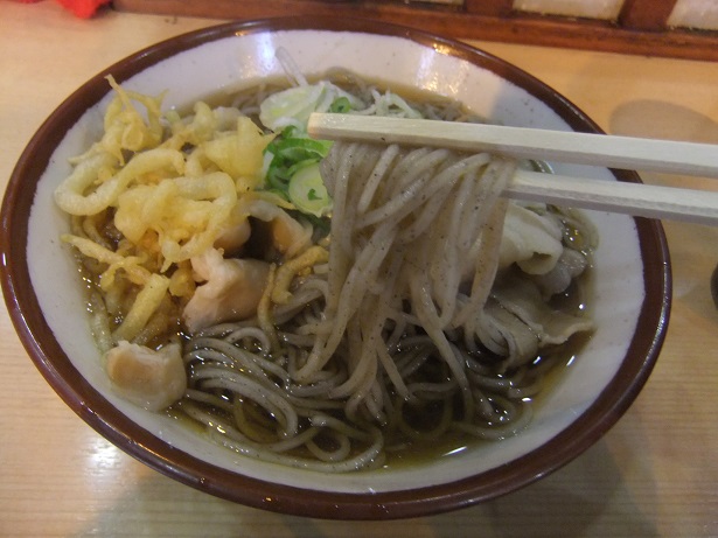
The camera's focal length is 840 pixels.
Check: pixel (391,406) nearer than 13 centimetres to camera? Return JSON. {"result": false}
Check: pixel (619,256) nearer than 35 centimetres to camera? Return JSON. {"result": true}
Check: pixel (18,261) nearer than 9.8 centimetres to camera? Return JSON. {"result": false}
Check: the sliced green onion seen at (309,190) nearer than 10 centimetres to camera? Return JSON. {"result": false}
